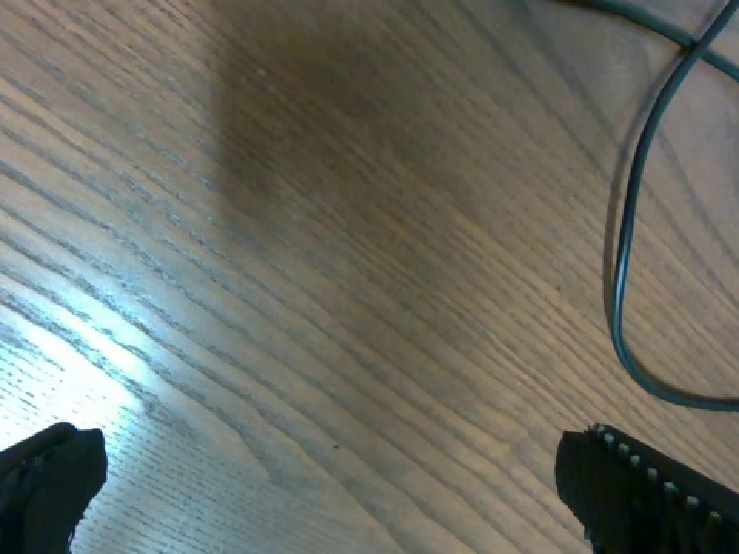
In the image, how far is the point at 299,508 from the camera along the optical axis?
0.220 m

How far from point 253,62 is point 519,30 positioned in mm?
107

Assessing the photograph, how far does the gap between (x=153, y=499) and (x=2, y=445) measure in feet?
0.203

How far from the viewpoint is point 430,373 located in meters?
0.224

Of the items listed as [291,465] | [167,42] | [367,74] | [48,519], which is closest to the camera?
[48,519]

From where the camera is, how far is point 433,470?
0.771ft

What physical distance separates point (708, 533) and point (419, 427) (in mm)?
169

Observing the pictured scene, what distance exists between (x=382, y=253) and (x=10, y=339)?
0.146 metres

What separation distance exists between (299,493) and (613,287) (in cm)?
17.2

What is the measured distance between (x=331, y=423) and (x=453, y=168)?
12.0cm

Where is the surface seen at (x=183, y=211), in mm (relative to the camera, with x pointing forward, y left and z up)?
(183, 70, 25)

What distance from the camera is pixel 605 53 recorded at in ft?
0.707

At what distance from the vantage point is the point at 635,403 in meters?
0.258

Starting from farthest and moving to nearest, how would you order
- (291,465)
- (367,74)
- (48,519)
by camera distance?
1. (291,465)
2. (367,74)
3. (48,519)

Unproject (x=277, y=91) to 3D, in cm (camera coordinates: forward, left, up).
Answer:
(18.4, 3.4, 6.9)

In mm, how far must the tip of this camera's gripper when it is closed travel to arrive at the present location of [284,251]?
113

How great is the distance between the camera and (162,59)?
171mm

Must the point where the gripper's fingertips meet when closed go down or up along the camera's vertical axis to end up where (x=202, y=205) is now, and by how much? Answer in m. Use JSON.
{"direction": "up", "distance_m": 0.061}

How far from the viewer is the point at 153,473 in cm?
20.0

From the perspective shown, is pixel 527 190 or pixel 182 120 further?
pixel 527 190

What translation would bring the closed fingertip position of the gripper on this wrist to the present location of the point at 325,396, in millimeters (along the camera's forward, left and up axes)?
(118, 11, -17)

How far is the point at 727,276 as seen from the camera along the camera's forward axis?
257mm

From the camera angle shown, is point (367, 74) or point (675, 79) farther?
point (675, 79)

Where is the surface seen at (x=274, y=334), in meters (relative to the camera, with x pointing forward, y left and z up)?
(0.202, 0.039, -0.023)

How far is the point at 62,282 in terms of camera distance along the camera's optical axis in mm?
176

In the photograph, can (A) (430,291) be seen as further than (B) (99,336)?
Yes

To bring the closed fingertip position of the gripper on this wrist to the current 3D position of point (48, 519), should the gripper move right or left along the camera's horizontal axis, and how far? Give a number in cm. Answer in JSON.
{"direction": "left", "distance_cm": 4.3}
